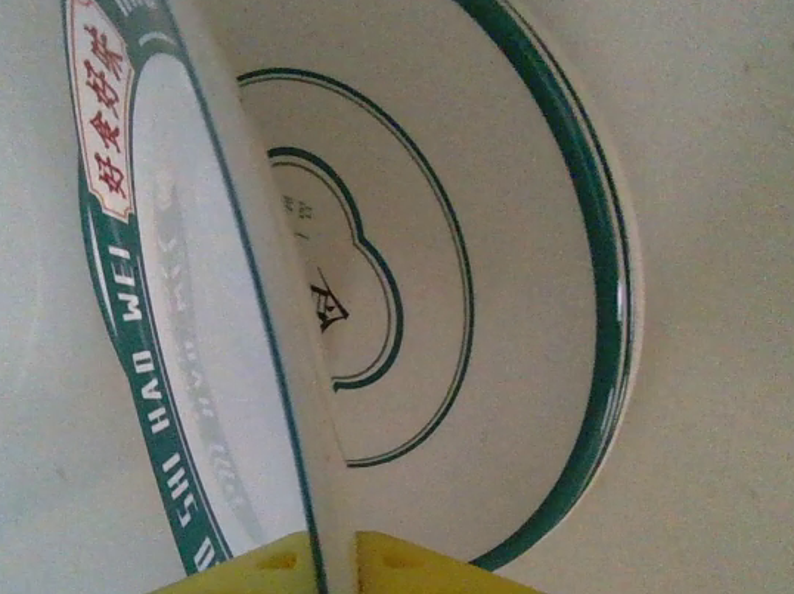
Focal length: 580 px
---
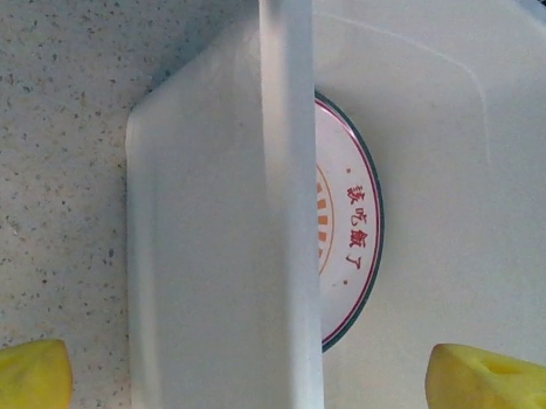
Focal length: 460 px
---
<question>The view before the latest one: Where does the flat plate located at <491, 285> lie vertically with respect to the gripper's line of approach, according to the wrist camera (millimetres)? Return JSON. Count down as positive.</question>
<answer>{"down_mm": -26}</answer>
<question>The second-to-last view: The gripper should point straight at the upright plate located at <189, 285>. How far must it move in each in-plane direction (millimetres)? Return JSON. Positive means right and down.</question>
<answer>{"right_mm": -43, "down_mm": -14}</answer>
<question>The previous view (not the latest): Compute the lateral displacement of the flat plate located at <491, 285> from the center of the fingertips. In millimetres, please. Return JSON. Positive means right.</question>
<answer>{"right_mm": 36}</answer>
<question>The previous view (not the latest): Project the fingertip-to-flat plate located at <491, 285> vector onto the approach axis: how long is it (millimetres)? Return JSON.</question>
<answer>{"answer_mm": 58}</answer>
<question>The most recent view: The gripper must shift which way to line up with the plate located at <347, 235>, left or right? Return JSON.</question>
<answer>{"answer": "right"}</answer>
